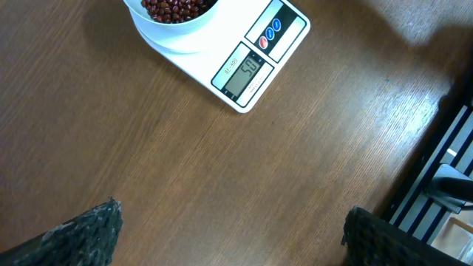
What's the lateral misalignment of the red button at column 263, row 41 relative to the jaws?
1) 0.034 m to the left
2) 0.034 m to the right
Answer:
2) 0.034 m to the right
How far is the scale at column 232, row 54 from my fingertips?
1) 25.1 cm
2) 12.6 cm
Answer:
1) 25.1 cm
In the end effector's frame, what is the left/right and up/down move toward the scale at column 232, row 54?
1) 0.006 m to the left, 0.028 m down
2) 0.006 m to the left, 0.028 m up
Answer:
2) 0.006 m to the left, 0.028 m up
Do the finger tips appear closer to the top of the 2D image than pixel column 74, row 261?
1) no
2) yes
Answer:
2) yes
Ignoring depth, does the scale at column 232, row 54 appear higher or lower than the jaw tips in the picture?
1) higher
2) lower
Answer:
1) higher
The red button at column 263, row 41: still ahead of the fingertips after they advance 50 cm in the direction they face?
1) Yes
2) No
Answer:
2) No
